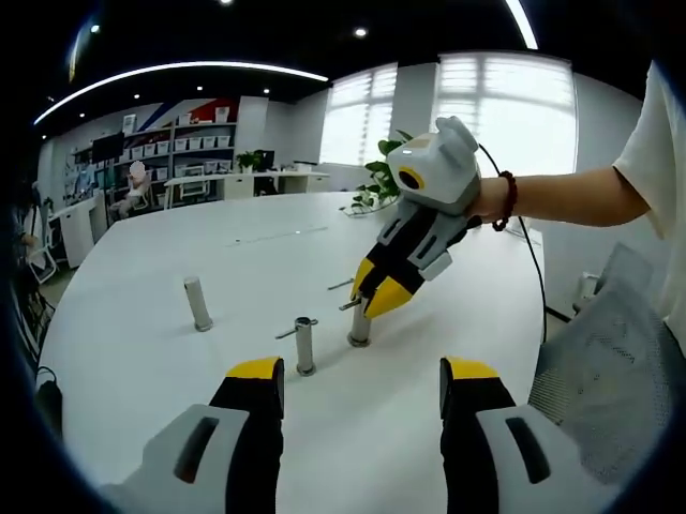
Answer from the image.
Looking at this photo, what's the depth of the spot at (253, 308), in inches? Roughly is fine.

11 inches, roughly.

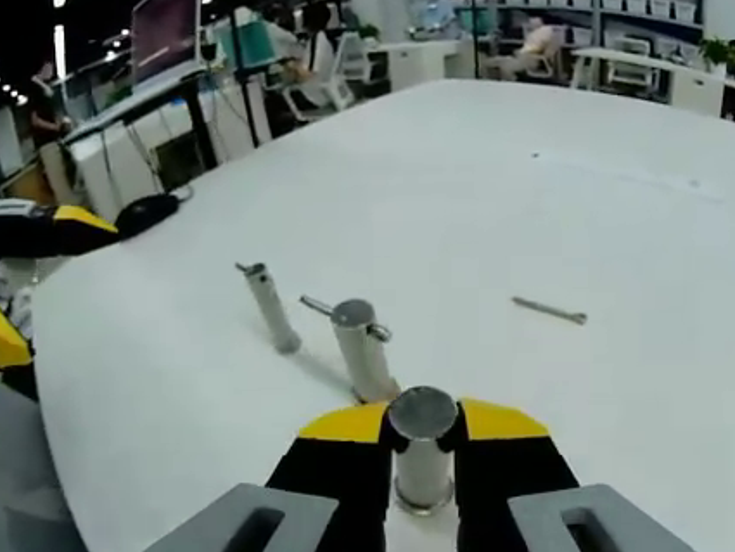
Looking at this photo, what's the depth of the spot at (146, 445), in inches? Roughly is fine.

7 inches, roughly.

